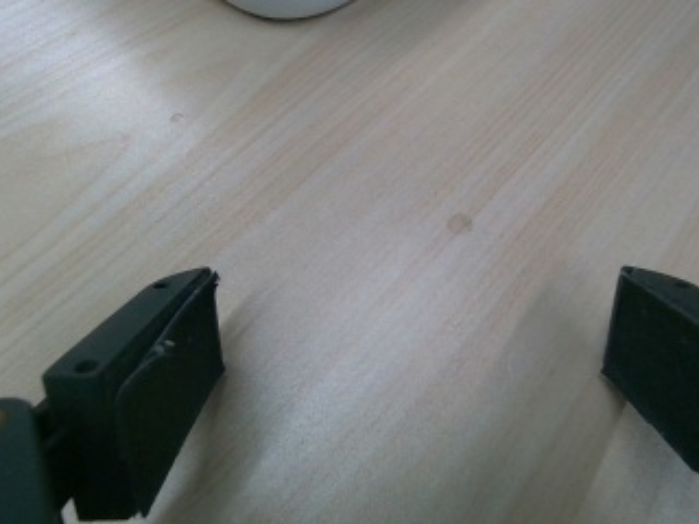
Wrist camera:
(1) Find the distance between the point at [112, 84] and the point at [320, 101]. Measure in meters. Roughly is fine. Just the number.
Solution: 0.06
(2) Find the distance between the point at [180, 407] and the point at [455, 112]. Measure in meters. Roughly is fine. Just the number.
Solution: 0.11
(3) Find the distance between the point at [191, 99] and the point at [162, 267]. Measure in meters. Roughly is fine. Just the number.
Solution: 0.06
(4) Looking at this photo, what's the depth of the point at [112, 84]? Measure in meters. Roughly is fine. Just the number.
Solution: 0.14
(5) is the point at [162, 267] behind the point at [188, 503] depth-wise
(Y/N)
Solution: Y
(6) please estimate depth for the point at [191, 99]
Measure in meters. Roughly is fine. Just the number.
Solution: 0.14
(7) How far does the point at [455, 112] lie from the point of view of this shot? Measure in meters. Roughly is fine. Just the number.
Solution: 0.14
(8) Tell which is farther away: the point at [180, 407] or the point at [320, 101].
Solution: point at [320, 101]
